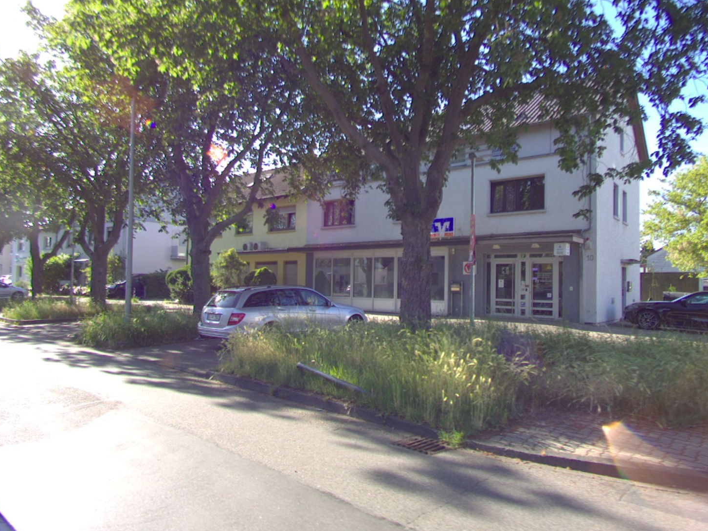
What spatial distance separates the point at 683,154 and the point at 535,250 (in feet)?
36.6

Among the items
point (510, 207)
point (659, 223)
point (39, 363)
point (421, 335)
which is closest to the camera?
point (421, 335)

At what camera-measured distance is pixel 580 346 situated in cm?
676

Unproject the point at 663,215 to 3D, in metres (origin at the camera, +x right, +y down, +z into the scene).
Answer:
(22.76, -3.53, 35.29)

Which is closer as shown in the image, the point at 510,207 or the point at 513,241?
the point at 513,241

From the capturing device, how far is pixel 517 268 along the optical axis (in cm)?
1870

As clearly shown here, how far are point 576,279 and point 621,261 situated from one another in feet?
13.9

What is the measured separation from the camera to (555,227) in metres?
17.6

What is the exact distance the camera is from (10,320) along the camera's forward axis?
16961mm

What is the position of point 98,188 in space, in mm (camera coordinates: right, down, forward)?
(-10481, -3077, 20041)

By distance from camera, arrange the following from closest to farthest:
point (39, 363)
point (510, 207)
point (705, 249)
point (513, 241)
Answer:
1. point (39, 363)
2. point (513, 241)
3. point (510, 207)
4. point (705, 249)

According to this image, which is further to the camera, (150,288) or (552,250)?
(150,288)

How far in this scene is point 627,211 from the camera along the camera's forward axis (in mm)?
21184

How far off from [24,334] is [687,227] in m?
37.8

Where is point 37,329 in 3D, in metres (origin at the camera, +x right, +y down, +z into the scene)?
(-9.88, 1.94, 15.33)

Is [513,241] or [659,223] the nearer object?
[513,241]

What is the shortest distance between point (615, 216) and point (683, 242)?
57.5 ft

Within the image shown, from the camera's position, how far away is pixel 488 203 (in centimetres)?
1930

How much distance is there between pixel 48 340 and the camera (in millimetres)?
12540

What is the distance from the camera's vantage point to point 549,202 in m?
17.8

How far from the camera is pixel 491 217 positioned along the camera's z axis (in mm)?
19175

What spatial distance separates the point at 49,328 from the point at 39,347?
5030 mm

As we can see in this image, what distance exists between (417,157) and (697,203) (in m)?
34.4
